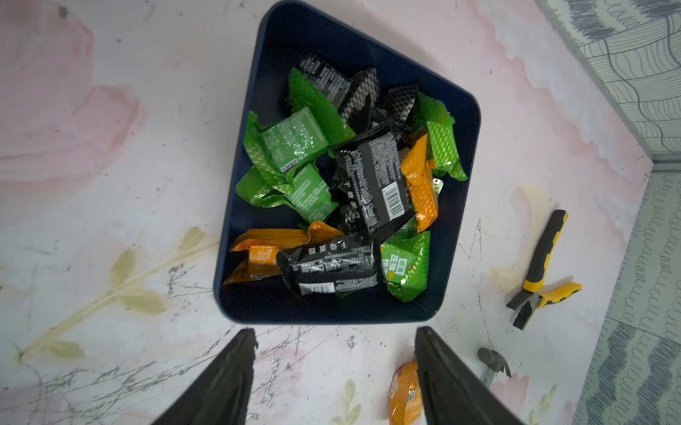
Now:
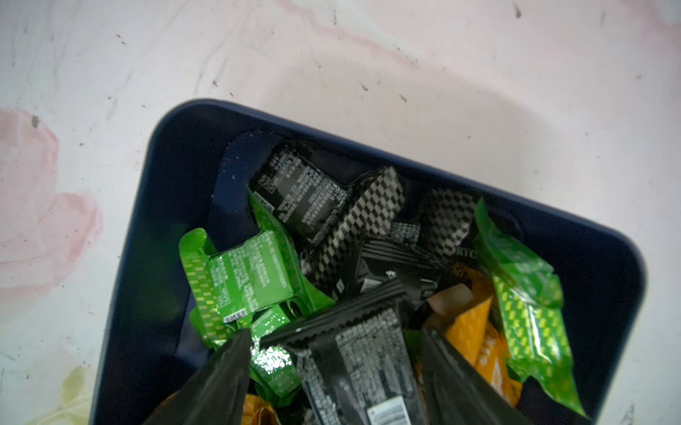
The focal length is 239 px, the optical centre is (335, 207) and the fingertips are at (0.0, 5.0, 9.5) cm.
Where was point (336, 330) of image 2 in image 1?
[369, 138]
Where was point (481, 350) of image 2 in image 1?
[423, 169]
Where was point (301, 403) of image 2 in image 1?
[338, 213]
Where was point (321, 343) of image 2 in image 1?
[362, 145]
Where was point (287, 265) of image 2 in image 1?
[321, 127]
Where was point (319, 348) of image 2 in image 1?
[361, 148]
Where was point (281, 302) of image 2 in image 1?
[316, 157]
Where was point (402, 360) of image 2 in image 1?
[396, 159]
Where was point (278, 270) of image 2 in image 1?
[316, 130]
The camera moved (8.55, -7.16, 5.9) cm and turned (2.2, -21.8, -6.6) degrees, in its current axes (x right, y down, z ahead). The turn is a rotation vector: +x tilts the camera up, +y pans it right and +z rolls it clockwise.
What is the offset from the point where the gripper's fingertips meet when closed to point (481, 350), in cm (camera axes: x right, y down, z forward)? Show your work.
In image 1: (423, 169)
Lens distortion: small
Without the rotation = (423, 169) rotated by (-2.2, 21.8, 6.6) degrees = (554, 189)
Shift in y = 189 - 350 = -161 px
Pixels from centre = 189 - 207 = -18 px
Depth = (focal length * move down - pixels from centre * move ahead) / shift = (239 * (-7.16) - (-18) * 5.9) / (-161) = (-1711.24 - (-106.2)) / (-161) = -1605.04 / (-161) = 10.0 cm
Right of the camera ≈ 6.1 cm
Down from the camera ≈ 5.6 cm
Offset = (right, down, depth) - fingertips = (6.1, 5.6, 10.0) - (0.0, 5.0, 9.5) = (6.1, 0.6, 0.5) cm
Is that point where the fingertips would close? no
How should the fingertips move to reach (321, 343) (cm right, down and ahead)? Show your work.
In image 1: (362, 145)
Lens distortion: small, but non-square pixels can throw off triangulation
Depth ≈ 8.5 cm
Right of the camera ≈ -0.5 cm
Down from the camera ≈ 4.5 cm
Offset = (right, down, depth) - fingertips = (-0.5, 4.5, 8.5) - (0.0, 5.0, 9.5) = (-0.5, -0.5, -1.0) cm
Is that point where the fingertips would close? yes
